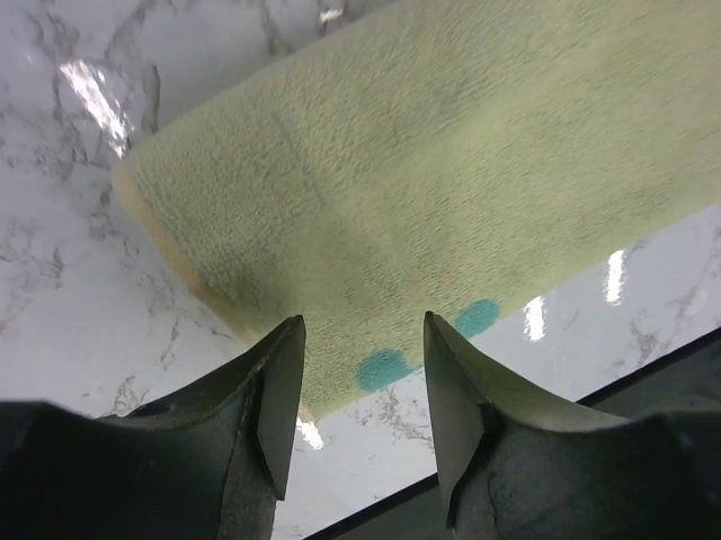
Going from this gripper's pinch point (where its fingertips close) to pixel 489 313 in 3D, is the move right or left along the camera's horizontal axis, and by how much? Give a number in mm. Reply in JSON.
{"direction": "right", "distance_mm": 53}

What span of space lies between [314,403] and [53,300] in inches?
3.85

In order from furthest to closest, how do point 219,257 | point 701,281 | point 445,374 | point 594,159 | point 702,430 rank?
point 701,281 → point 594,159 → point 219,257 → point 445,374 → point 702,430

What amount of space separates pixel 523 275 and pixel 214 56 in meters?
0.14

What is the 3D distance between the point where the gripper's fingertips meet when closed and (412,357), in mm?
38

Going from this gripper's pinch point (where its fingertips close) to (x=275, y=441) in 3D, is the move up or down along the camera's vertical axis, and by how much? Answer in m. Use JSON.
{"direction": "down", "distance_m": 0.022}

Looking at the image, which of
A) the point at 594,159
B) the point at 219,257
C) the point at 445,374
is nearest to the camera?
the point at 445,374

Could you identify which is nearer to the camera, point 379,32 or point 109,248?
point 379,32

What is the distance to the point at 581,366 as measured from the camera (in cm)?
27.1

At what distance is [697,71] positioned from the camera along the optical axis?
167 mm

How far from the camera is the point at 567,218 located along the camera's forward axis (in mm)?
176

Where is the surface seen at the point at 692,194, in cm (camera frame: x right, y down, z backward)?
(14.3, -3.4, -19.2)

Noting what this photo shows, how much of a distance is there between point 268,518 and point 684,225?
248 mm

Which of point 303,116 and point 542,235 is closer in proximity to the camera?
point 303,116

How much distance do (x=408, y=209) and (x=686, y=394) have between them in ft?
1.03

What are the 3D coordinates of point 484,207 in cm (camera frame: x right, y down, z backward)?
(4.3, -2.3, -16.1)

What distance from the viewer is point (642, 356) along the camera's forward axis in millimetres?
290

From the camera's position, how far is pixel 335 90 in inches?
4.88

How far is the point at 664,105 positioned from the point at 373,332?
14.1 centimetres

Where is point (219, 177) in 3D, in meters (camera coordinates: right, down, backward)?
(-0.042, -0.027, -0.126)

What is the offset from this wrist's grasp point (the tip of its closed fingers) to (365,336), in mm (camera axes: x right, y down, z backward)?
(1, 6, -19)

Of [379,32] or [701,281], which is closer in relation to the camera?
[379,32]

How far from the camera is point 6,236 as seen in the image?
13.1 cm

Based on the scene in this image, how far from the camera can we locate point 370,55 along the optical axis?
123mm

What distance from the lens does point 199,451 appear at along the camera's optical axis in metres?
0.06

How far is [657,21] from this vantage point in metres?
0.15

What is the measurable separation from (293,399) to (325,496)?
15.4cm
